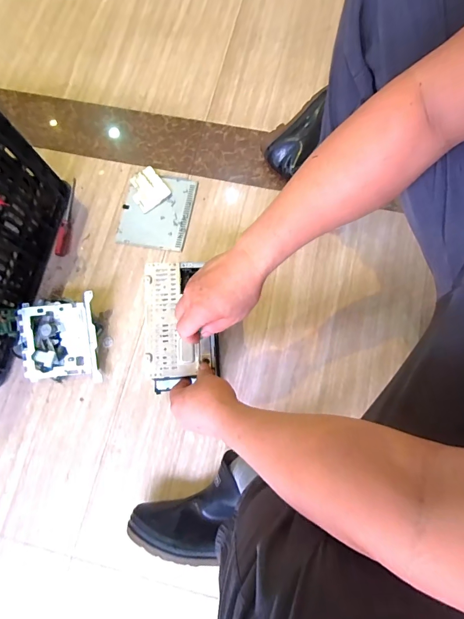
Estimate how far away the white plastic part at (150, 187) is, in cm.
78.2
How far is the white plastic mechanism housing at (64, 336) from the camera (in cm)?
67.5
